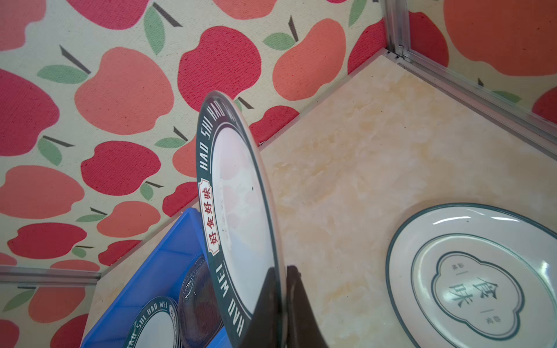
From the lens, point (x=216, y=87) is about 16.9 inches away.
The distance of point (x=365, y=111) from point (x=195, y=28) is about 14.0 inches.
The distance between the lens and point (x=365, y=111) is 15.7 inches.
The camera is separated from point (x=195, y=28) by 13.8 inches.
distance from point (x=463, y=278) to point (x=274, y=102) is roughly 17.5 inches
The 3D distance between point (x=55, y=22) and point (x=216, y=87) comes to 9.6 inches.
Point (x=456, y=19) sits 12.5 inches from the camera.
